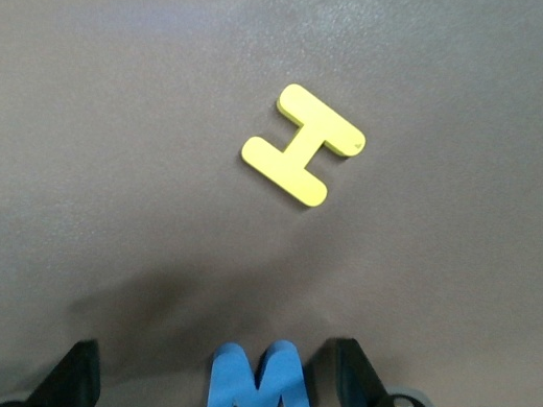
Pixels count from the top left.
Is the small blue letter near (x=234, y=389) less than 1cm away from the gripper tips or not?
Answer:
no
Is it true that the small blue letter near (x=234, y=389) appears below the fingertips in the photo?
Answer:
yes
